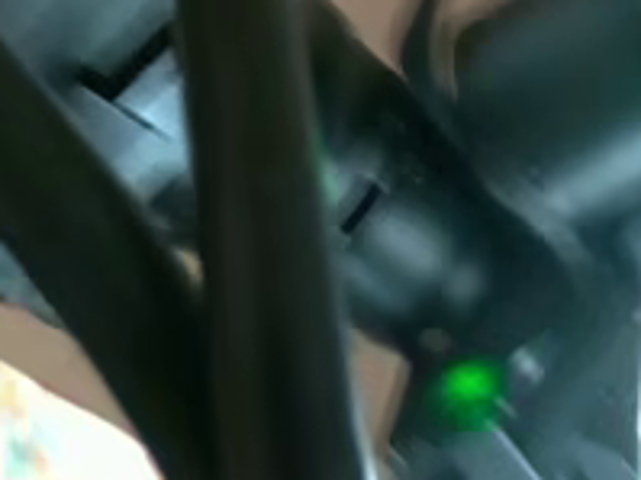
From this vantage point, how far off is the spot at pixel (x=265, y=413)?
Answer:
~0.058 m.
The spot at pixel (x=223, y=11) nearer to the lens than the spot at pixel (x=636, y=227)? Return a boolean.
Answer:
True
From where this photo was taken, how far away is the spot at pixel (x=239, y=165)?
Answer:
~0.062 m.
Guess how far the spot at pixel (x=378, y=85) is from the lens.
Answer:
~0.216 m.
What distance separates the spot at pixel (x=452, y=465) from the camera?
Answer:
~0.231 m.
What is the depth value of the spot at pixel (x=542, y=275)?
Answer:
~0.238 m.
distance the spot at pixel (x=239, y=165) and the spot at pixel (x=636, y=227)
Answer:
~0.169 m.
